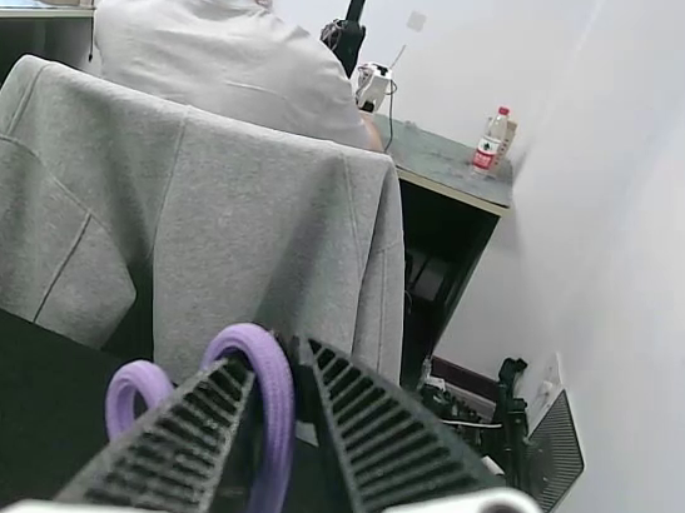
Operator: Estimate depth: the surface at (658, 377).
Robot: 1063 mm
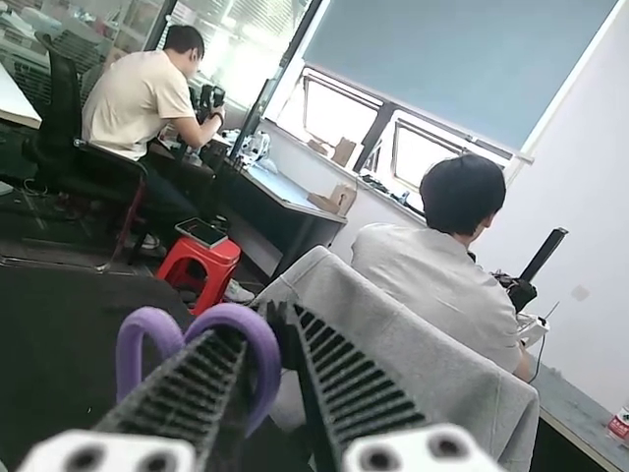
Operator: Estimate depth: the surface at (374, 126).
Robot: 2760 mm
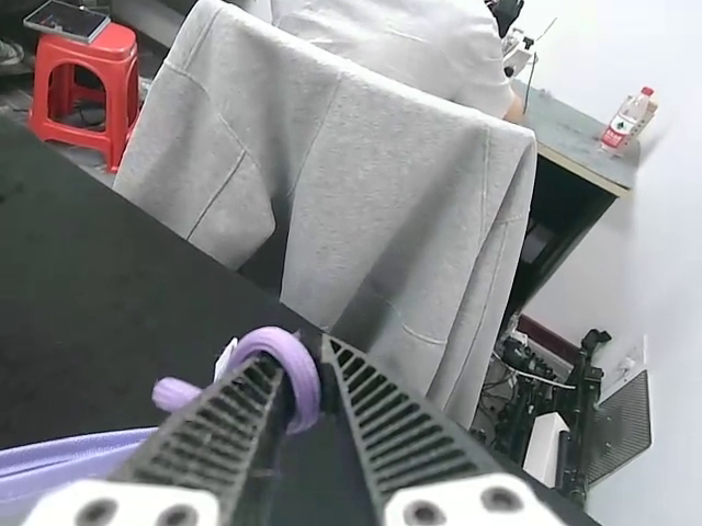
Operator: Estimate depth: the surface at (201, 217).
Robot: 711 mm
